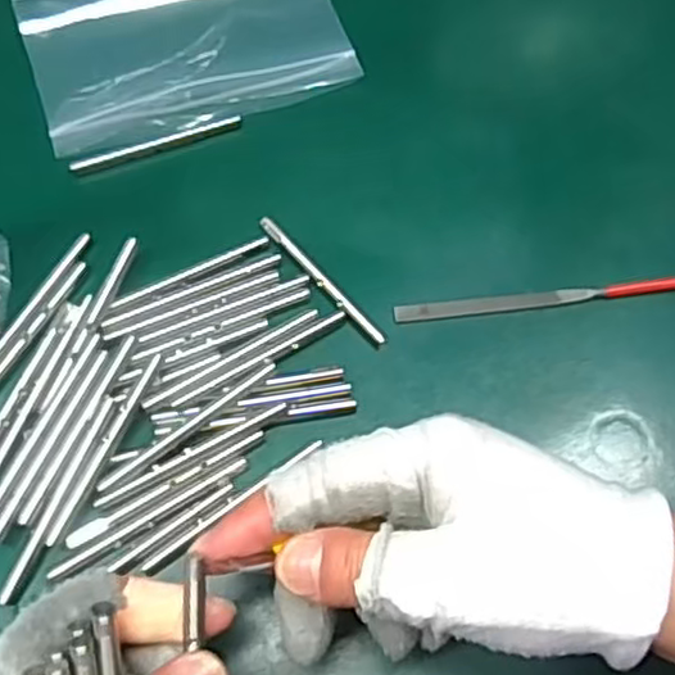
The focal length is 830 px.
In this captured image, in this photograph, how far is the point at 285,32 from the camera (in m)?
0.41

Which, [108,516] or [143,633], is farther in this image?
[108,516]

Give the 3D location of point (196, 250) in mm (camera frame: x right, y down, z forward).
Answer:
(-62, -39, 375)

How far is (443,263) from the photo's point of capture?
14.42 inches

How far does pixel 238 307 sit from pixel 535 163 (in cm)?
15.7

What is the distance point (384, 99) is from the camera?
40.6 centimetres

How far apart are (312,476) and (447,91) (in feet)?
0.77

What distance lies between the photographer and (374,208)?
0.38 meters

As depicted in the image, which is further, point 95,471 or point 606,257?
point 606,257

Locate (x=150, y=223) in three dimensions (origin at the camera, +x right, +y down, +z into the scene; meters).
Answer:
(-0.083, -0.051, 0.378)

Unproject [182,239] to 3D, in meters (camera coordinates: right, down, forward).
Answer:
(-0.069, -0.045, 0.377)

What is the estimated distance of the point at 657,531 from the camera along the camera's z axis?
23.5 cm

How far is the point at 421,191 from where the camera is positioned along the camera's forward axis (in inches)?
15.05

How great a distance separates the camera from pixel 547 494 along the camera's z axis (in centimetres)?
24.7

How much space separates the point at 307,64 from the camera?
0.40m

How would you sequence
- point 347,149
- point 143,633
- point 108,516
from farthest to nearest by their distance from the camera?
point 347,149 → point 108,516 → point 143,633

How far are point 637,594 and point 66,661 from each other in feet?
0.52

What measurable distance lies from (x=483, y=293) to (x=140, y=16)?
223 millimetres

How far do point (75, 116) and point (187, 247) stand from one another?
8.4 centimetres

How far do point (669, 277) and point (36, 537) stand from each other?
0.910 ft

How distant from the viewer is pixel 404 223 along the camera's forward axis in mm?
375

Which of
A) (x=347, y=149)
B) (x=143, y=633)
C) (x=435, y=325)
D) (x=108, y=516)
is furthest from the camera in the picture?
(x=347, y=149)

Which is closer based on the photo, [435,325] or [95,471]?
[95,471]
